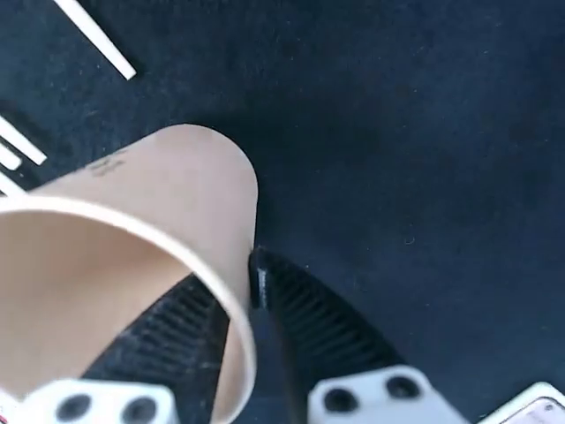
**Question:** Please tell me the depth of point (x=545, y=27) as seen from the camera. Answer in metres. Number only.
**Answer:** 0.162

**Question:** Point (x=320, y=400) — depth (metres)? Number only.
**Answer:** 0.078

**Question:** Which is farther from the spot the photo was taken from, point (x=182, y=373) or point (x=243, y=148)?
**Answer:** point (x=243, y=148)

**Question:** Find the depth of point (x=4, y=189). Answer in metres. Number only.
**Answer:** 0.179

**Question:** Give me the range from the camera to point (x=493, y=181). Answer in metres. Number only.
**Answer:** 0.187

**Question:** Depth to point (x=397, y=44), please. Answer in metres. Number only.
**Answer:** 0.162

